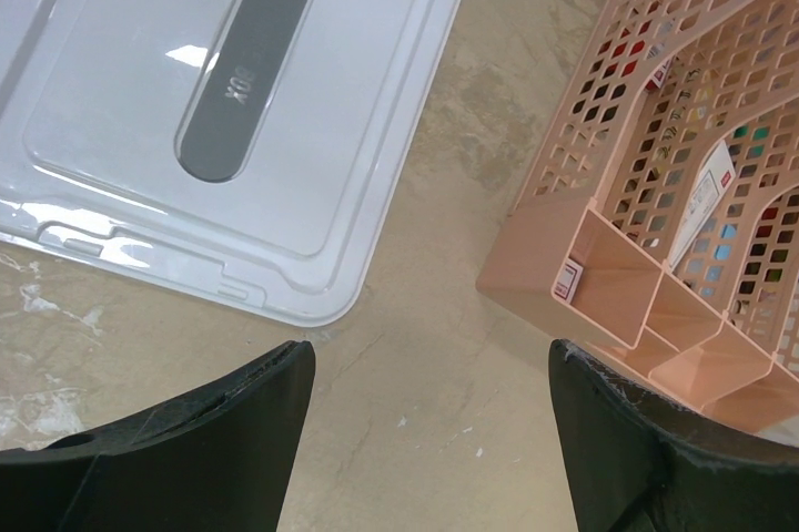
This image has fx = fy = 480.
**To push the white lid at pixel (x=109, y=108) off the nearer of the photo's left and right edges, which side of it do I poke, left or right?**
right

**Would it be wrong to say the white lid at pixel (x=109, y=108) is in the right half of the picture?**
yes

